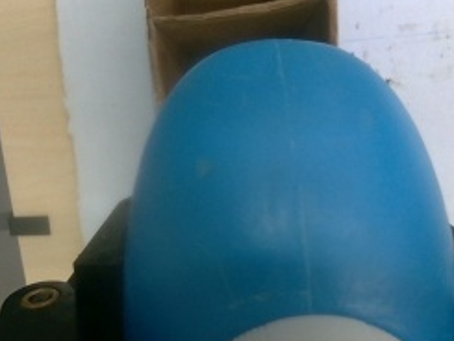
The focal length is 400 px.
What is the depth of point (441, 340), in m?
0.064
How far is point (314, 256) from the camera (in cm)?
6.1
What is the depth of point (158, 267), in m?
0.067
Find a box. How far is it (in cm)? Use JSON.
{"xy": [215, 17], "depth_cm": 21.4}
